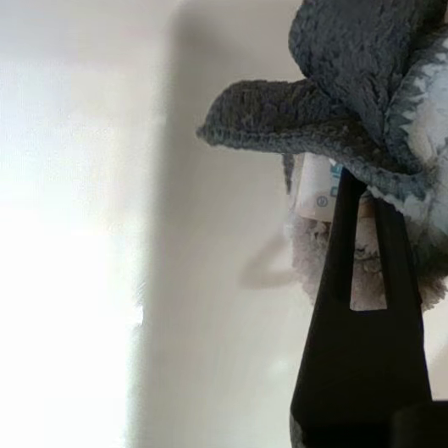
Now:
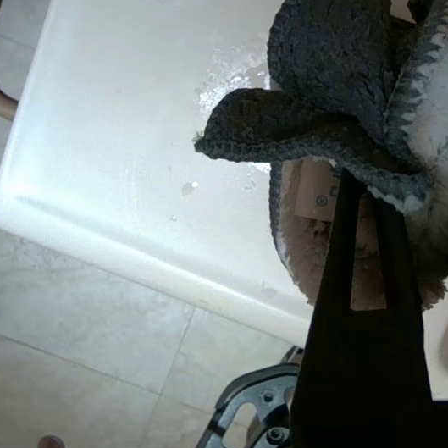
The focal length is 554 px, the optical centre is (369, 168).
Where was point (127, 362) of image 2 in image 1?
out of view
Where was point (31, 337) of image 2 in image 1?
out of view
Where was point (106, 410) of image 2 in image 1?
out of view
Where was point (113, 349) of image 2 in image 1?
out of view
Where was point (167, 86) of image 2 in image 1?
out of view
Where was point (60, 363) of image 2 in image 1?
out of view
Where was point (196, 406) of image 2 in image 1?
out of view
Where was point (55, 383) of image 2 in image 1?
out of view
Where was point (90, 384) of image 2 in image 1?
out of view
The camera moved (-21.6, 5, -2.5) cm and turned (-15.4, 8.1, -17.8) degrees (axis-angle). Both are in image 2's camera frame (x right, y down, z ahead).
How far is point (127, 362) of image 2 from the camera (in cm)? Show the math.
In image 1: out of view, so can't triangulate
Estimated depth ~ 123.7 cm
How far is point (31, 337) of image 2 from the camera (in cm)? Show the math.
In image 1: out of view, so can't triangulate
Estimated depth ~ 122.4 cm
